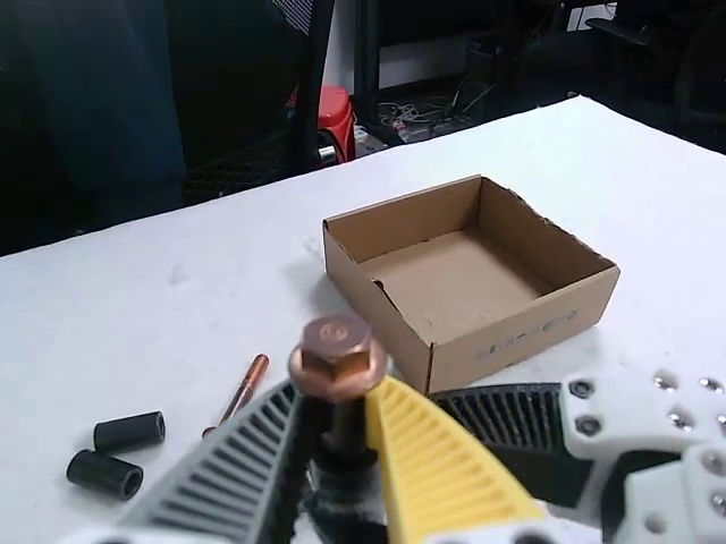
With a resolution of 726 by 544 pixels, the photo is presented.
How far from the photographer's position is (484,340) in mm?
300

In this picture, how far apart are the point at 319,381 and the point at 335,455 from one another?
0.022m

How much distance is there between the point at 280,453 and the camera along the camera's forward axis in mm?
90

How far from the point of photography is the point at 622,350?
34.5cm

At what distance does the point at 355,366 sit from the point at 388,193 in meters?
0.410

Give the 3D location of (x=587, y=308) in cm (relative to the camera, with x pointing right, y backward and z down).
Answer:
(14.7, -33.9, 2.3)

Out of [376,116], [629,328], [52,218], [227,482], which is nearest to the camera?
[227,482]

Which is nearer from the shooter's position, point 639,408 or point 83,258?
point 639,408

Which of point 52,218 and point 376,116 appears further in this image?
point 376,116

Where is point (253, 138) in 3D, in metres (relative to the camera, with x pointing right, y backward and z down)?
(-0.151, -0.701, -0.185)

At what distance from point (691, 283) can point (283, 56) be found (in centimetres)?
50.5

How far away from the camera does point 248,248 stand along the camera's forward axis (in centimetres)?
43.2

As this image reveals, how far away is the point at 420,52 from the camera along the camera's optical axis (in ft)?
8.086

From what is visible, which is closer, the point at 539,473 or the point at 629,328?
the point at 539,473

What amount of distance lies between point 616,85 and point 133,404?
1647 millimetres

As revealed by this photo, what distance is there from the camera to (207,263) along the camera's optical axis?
41.8 centimetres

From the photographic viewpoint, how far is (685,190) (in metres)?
0.506

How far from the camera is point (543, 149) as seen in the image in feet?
1.896

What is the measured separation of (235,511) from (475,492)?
0.120ft

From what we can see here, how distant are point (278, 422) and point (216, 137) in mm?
602

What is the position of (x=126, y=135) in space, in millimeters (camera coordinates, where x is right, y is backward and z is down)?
(-213, -460, -124)

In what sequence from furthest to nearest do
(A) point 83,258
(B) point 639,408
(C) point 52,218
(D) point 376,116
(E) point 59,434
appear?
(D) point 376,116
(C) point 52,218
(A) point 83,258
(E) point 59,434
(B) point 639,408

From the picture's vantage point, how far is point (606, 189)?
1.672ft
